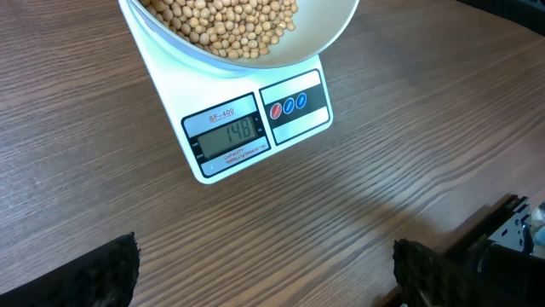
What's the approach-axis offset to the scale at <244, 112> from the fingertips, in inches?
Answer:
It's 6.5 in.
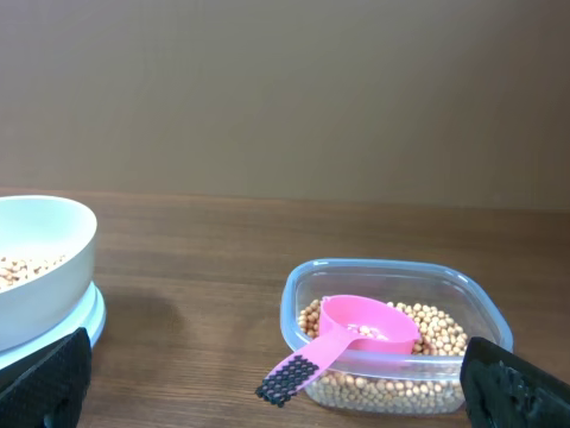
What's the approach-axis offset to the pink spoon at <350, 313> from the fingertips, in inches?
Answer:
It's 7.4 in.
